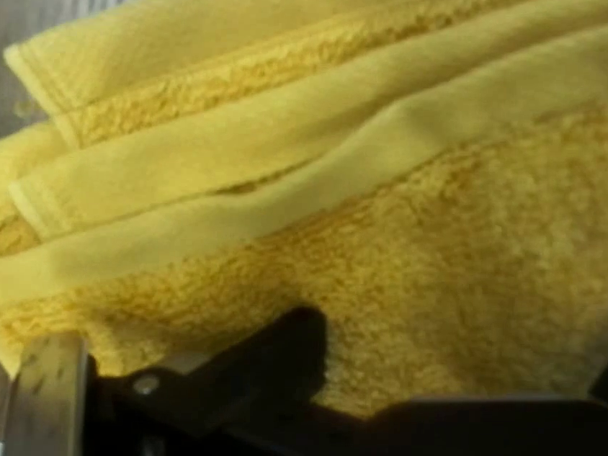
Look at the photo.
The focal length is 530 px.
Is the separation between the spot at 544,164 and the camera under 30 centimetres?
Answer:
Yes
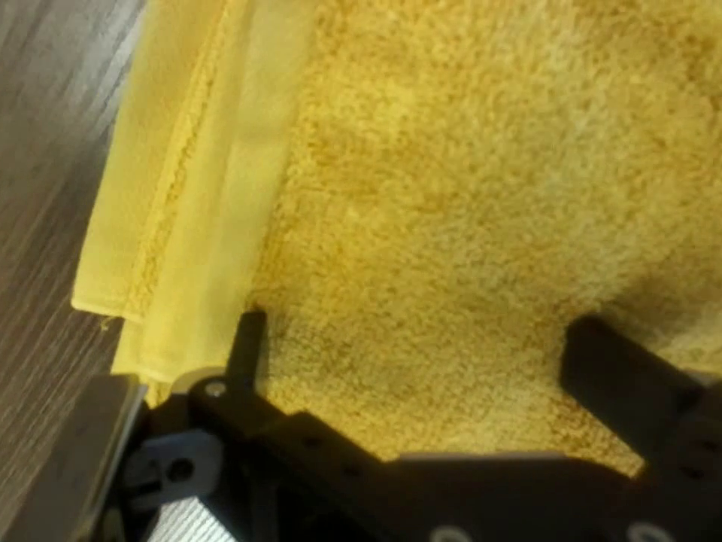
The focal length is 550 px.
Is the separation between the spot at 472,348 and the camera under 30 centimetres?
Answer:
Yes
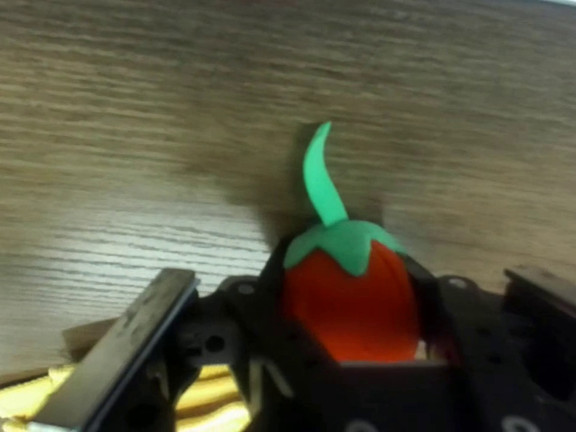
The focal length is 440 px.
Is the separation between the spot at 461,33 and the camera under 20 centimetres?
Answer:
Yes
